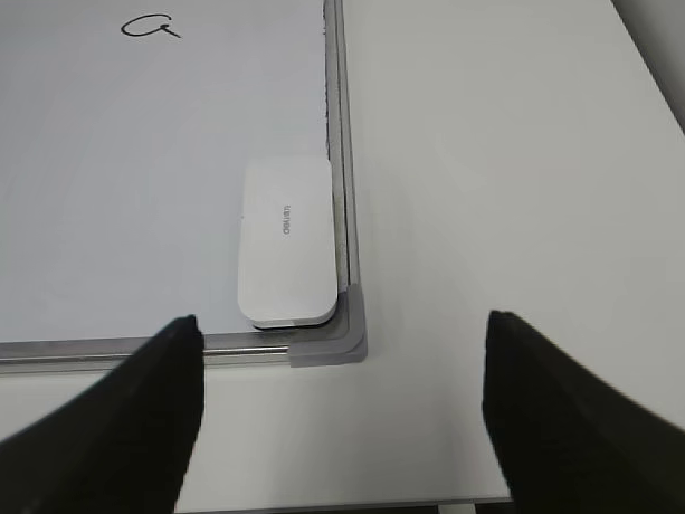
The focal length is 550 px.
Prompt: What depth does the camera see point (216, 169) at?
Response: 423 millimetres

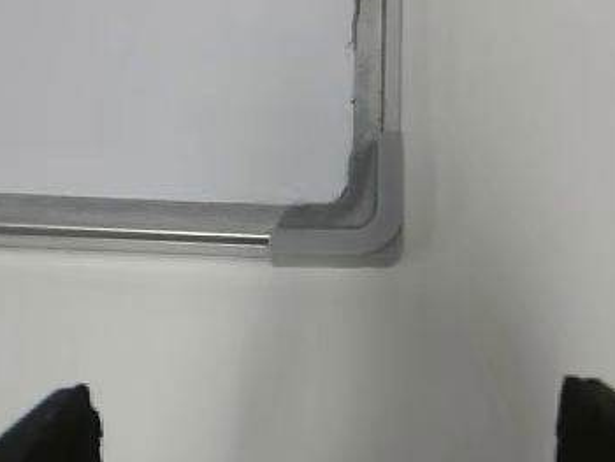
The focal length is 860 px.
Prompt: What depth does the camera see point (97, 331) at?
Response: 302 millimetres

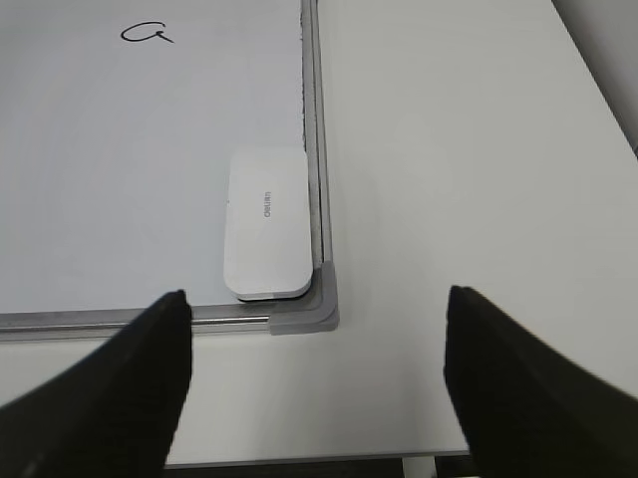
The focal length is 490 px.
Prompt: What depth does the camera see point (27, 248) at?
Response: 375 millimetres

